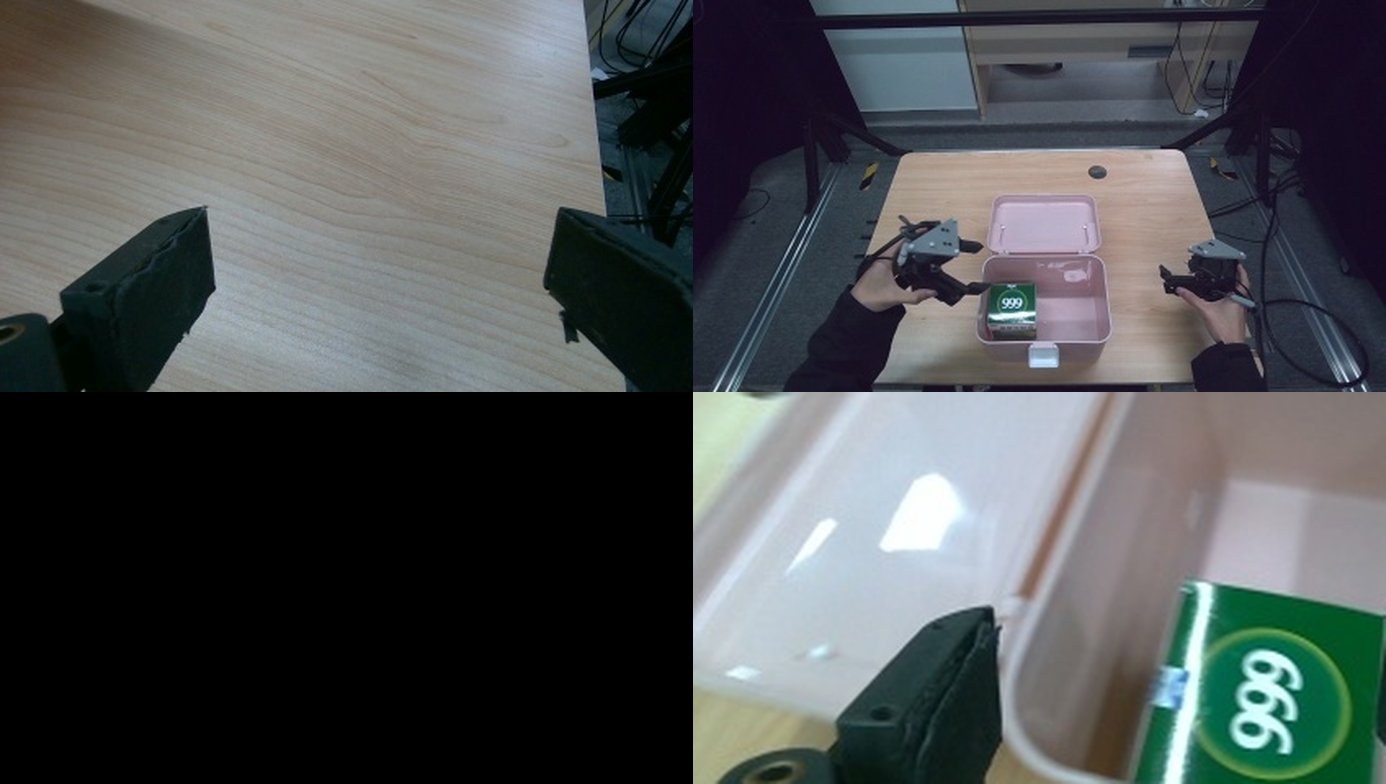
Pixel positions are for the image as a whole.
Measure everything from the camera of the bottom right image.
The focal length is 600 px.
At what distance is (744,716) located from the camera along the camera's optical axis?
33.6 centimetres

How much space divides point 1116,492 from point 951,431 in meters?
0.097

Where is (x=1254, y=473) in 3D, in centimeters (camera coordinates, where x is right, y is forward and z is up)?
(12.2, 32.9, 6.5)

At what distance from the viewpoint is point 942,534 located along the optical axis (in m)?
0.248

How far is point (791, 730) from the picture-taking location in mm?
325

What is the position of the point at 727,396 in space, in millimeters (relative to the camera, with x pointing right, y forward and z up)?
(-228, 488, 142)

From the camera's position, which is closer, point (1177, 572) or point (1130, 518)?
point (1130, 518)

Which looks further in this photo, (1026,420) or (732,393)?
(732,393)

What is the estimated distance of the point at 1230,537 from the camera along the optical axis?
319 mm

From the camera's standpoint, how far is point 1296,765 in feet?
0.656

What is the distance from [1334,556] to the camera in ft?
0.974

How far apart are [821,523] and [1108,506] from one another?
0.131m

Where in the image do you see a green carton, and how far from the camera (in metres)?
[1266,708], 0.214 metres

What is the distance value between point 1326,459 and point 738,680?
284mm

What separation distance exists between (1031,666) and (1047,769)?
0.102 feet

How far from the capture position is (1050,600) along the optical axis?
0.180 meters

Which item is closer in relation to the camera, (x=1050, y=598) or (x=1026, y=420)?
(x=1050, y=598)

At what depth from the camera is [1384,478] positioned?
0.296 m
